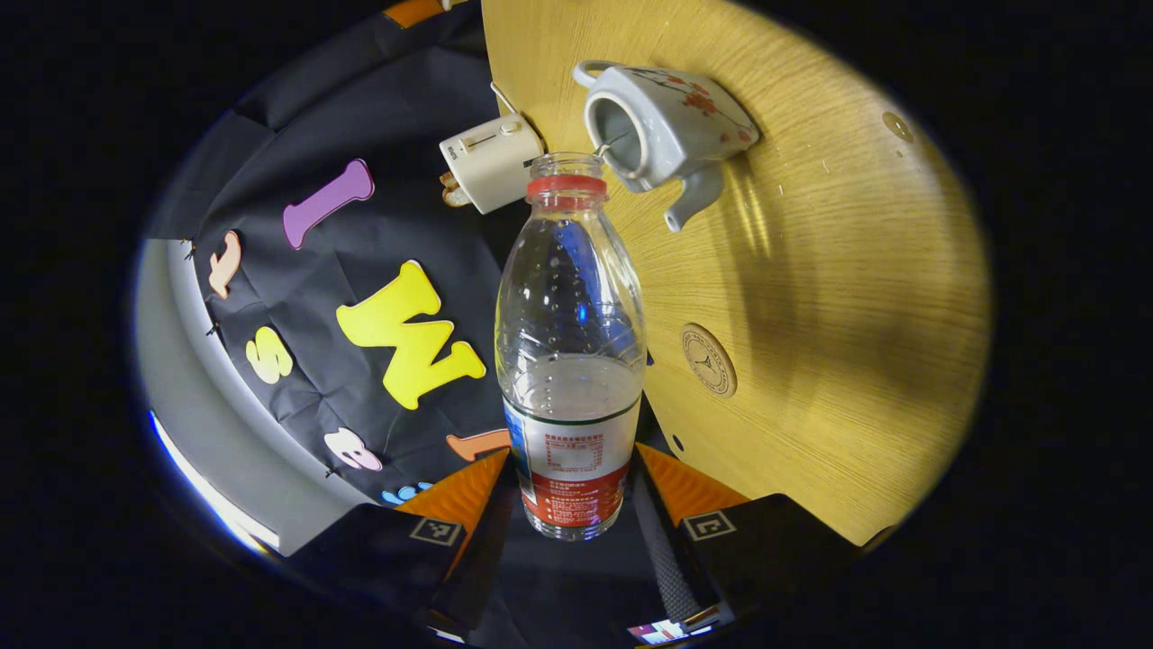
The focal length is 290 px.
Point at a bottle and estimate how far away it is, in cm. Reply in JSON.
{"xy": [570, 316], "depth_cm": 9.6}
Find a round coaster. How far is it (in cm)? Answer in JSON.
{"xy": [706, 357], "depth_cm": 29.8}
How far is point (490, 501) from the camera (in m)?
0.092
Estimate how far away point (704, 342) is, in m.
0.284
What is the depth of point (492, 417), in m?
0.673
